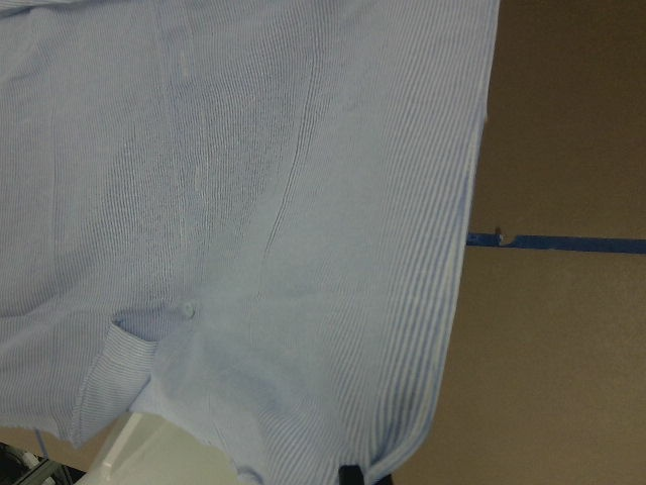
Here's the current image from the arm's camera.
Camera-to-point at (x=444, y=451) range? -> 42.3 cm
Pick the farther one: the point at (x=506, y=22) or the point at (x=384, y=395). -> the point at (x=506, y=22)
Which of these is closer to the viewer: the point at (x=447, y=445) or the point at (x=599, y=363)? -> the point at (x=599, y=363)
